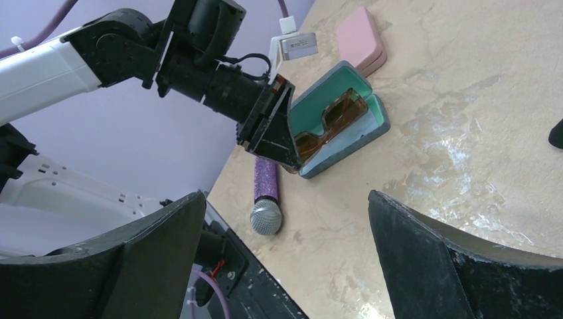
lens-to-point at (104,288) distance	70 millimetres.
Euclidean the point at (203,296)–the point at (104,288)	523 millimetres.
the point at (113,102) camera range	674 millimetres.
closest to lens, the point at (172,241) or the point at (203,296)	The point at (172,241).
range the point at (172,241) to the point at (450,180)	280 millimetres.
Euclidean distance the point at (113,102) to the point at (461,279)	775 millimetres.
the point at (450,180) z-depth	292 millimetres.
